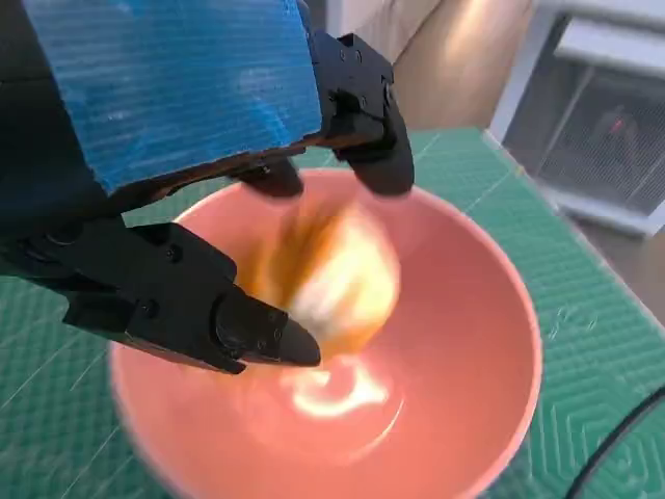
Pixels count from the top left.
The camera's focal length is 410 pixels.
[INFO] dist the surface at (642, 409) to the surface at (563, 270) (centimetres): 13.0
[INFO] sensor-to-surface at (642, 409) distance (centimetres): 25.0
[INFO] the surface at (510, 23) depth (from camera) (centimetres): 153.1
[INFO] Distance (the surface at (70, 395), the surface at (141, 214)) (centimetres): 16.3
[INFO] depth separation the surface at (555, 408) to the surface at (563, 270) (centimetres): 8.3
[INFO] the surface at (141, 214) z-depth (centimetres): 35.9
